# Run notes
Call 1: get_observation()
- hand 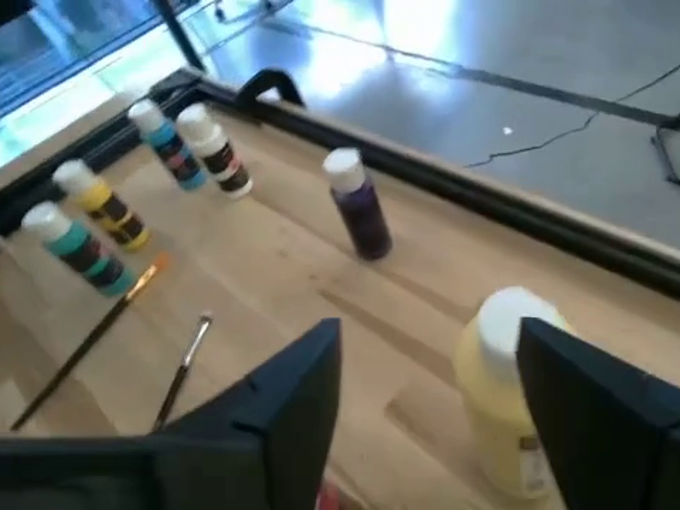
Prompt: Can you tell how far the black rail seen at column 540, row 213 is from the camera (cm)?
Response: 36.4 cm

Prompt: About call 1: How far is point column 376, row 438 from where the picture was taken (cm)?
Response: 30.7 cm

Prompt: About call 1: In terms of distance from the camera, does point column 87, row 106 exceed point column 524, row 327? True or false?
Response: true

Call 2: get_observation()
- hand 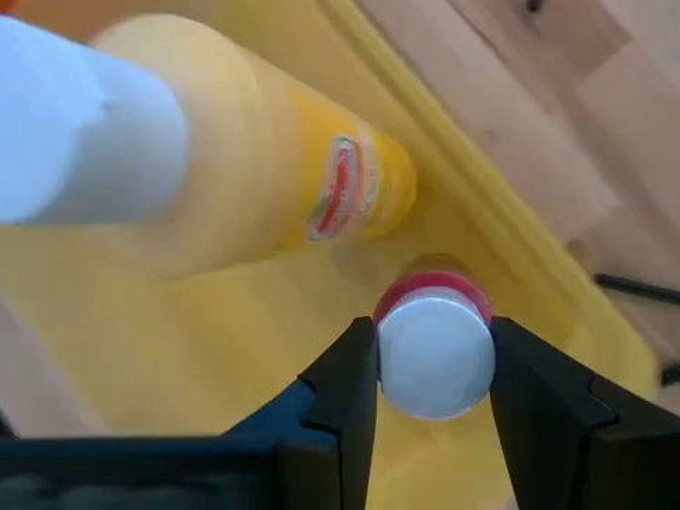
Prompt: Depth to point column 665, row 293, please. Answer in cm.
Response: 17.6 cm

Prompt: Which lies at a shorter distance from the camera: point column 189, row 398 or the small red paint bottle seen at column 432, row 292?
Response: the small red paint bottle seen at column 432, row 292

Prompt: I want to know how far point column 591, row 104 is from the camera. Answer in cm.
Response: 18.3 cm

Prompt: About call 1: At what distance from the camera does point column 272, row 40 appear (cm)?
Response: 302.5 cm

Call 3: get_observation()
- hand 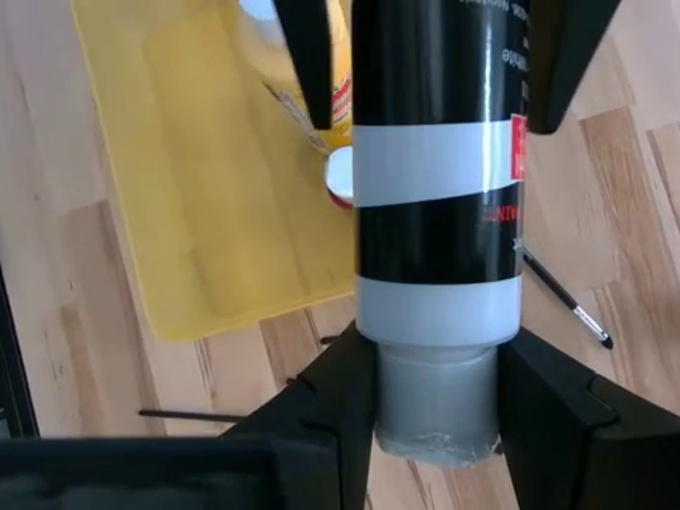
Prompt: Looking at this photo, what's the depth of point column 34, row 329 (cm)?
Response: 38.2 cm

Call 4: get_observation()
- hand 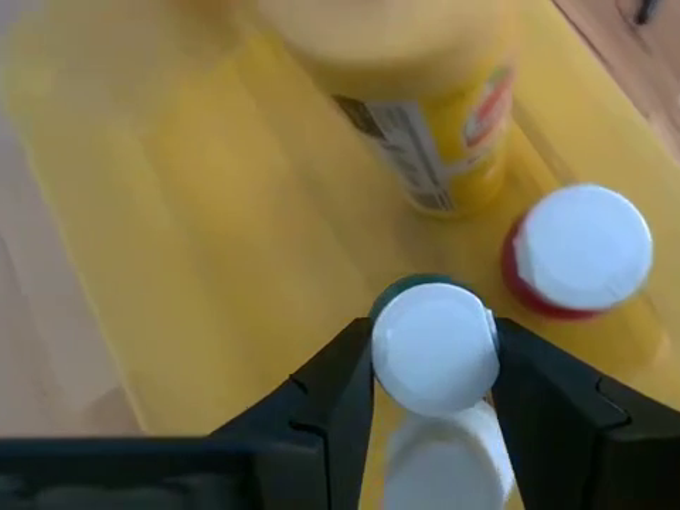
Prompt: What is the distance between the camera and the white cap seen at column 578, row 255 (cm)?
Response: 9.3 cm

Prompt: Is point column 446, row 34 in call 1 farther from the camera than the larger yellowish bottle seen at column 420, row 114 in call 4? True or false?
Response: true

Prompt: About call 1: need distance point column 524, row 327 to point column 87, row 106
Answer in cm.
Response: 355.2 cm

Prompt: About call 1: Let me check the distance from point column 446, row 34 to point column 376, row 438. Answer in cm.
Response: 257.6 cm

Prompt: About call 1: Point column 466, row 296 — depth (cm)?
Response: 35.4 cm

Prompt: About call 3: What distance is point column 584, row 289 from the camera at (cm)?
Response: 31.2 cm

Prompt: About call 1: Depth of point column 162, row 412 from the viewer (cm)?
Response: 36.9 cm

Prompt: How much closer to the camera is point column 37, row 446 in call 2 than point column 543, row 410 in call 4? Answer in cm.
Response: 3.3 cm

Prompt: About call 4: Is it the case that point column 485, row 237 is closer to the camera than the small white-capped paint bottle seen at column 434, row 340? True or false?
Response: false

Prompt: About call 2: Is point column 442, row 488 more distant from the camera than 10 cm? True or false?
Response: true

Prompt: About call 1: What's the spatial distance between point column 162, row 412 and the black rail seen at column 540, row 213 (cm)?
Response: 34.1 cm

